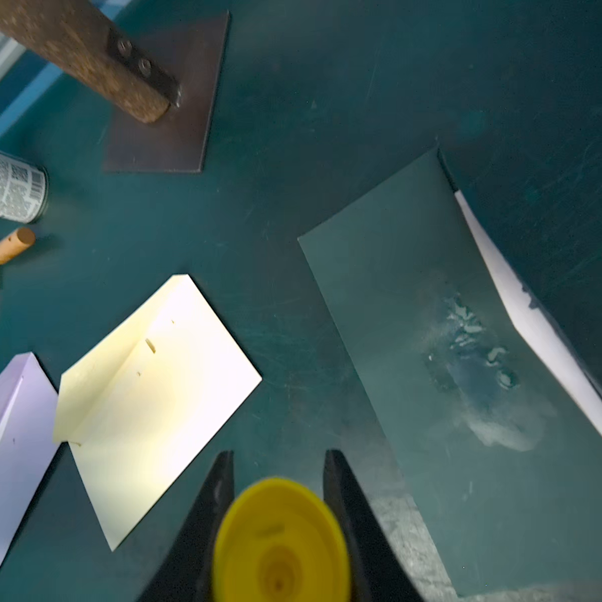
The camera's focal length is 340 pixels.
The real width of the cream envelope at (153, 392) is roughly 123 mm.
The range from the camera to the yellow disc is 71 mm.
The camera depth at the can is 389 mm.
